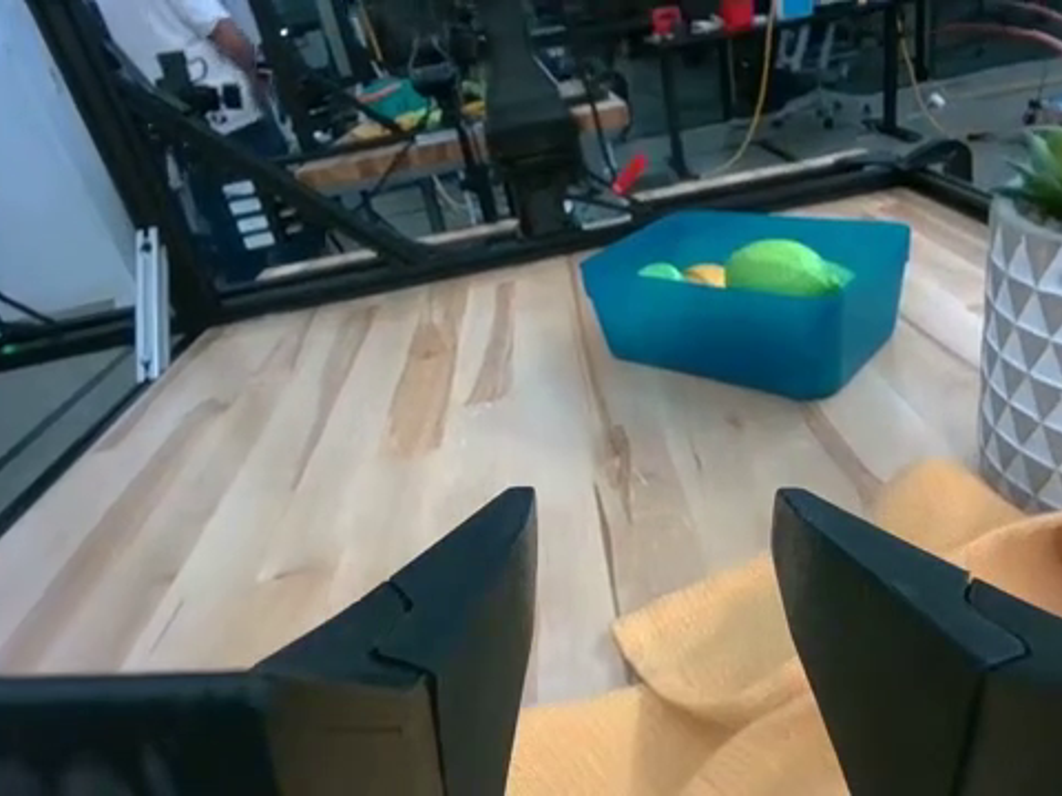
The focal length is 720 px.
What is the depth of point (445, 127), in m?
1.704
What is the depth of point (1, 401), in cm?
306.4
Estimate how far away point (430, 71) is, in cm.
152.1
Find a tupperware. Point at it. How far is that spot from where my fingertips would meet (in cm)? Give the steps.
Where the fingertips would meet: at (674, 519), depth ≈ 10.9 cm
Tupperware: at (753, 310), depth ≈ 40.2 cm
Forward = object depth − fingertip depth = 40.2 − 10.9 = 29.3 cm
Right of the fingertips ≈ 7.2 cm
Down from the fingertips ≈ -6.7 cm
Total distance = √(forward² + right² + down²) = √(29.3² + 7.2² + (-6.7)²) = 30.9 cm
